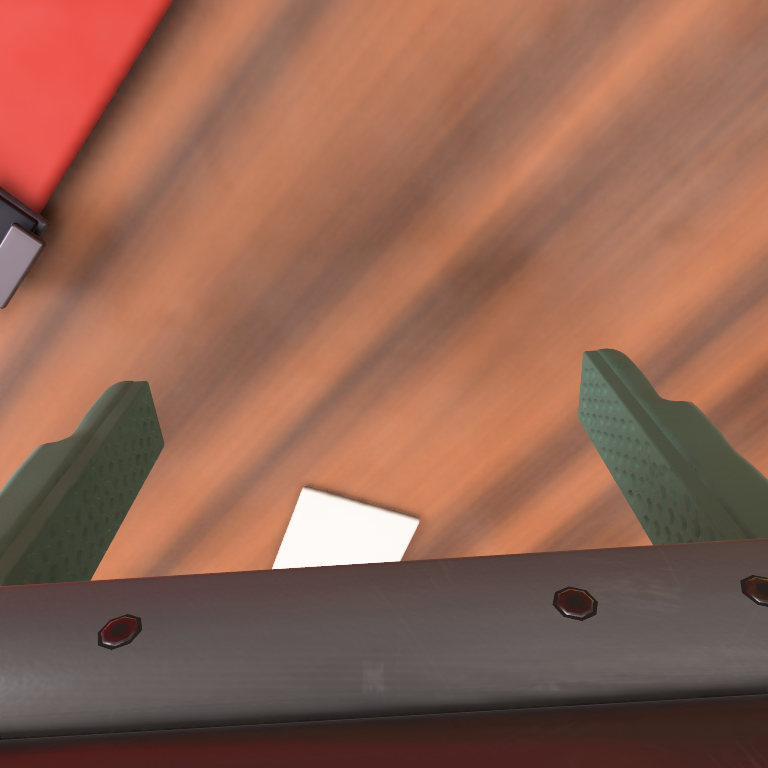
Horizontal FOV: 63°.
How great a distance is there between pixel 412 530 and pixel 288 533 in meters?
0.05

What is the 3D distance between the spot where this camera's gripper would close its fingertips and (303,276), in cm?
6.1

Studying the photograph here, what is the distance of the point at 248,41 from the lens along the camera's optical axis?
0.570 feet

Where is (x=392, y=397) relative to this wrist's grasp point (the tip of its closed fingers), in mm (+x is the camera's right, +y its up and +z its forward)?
(7, -1, 62)

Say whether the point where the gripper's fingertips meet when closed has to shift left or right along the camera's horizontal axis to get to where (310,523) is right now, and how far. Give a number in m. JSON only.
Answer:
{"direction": "left", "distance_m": 0.025}

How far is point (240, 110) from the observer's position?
182 millimetres

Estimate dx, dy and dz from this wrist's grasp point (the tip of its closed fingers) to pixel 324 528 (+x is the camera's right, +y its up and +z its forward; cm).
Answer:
(-1.9, -5.4, 8.5)

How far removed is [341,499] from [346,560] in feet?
0.10

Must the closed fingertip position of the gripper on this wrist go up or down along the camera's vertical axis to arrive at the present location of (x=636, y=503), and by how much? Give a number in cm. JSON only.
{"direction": "down", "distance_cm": 2.0}

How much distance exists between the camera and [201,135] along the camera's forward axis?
18.5 centimetres

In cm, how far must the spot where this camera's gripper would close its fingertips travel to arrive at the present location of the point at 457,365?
6.5

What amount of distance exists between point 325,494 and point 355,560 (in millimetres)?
35

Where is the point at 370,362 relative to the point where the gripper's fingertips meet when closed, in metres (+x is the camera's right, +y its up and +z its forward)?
(0.000, 0.011, 0.056)

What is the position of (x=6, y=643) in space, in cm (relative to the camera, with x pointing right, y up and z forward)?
(-4.2, -2.9, 6.9)

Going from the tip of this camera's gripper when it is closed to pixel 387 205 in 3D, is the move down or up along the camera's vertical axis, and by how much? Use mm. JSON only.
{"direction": "up", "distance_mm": 60}

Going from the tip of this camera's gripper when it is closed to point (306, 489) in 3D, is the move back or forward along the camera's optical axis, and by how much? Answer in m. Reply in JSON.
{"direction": "forward", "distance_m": 0.077}

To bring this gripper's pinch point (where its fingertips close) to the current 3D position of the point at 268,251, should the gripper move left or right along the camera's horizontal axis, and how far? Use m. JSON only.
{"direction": "left", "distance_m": 0.033}

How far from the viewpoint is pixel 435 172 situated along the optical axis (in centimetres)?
19.1

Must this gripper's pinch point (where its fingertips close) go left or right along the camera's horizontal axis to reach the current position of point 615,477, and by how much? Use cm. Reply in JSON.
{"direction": "right", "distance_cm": 5.6}

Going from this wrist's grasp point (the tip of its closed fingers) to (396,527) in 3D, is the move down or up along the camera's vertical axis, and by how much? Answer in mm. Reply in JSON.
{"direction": "down", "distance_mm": 53}
